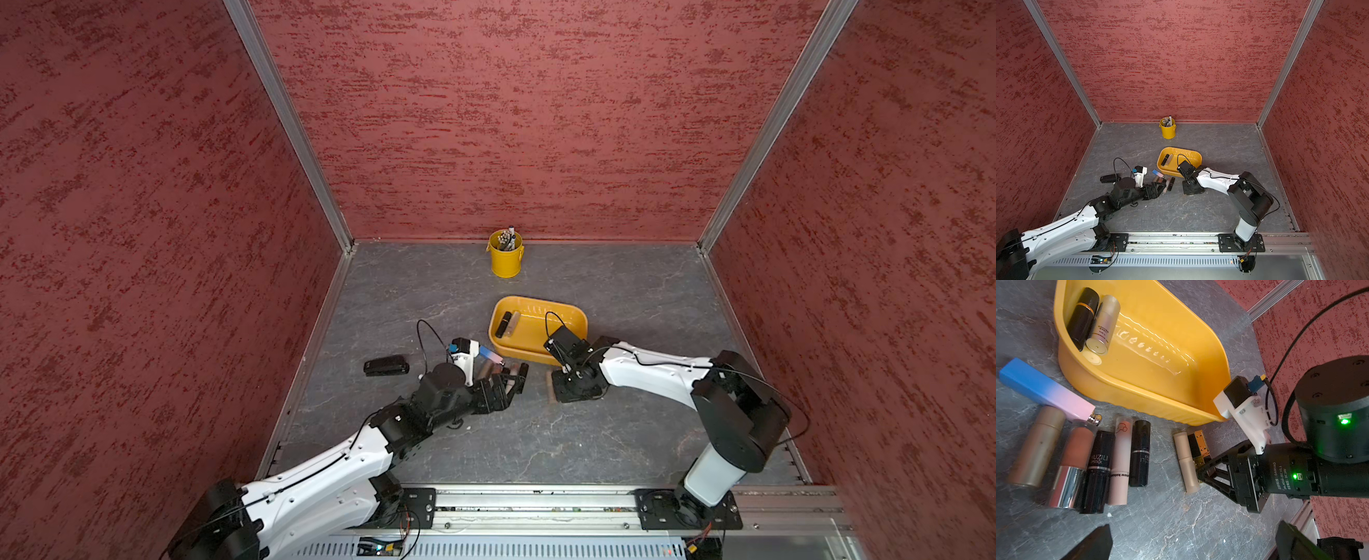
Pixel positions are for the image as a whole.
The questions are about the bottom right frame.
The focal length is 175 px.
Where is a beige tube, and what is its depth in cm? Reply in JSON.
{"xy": [1185, 463], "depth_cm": 25.7}
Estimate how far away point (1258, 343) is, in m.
0.761
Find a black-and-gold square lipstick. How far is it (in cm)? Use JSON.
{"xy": [1198, 445], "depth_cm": 27.3}
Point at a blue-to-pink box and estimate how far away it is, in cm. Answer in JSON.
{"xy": [1043, 389], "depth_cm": 15.5}
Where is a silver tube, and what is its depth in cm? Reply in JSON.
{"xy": [1104, 324], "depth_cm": 20.7}
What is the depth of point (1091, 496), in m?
0.162
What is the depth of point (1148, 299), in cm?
24.4
